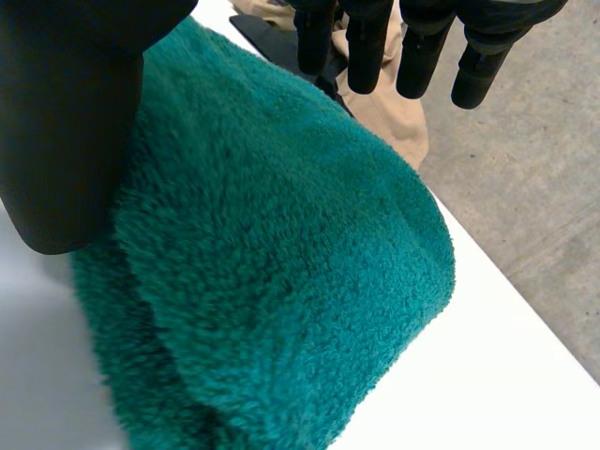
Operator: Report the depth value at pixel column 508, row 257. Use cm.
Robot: Estimated at 63.9 centimeters.
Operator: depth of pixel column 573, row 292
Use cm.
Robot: It's 57.2 centimeters away.
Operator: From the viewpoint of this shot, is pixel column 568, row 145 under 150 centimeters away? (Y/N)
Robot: Y
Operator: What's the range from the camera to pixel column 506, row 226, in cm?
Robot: Roughly 64.8 centimeters.
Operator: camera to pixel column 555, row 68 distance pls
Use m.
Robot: Estimated at 0.636 meters.
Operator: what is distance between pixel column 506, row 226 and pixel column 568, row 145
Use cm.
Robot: Roughly 16.2 centimeters.
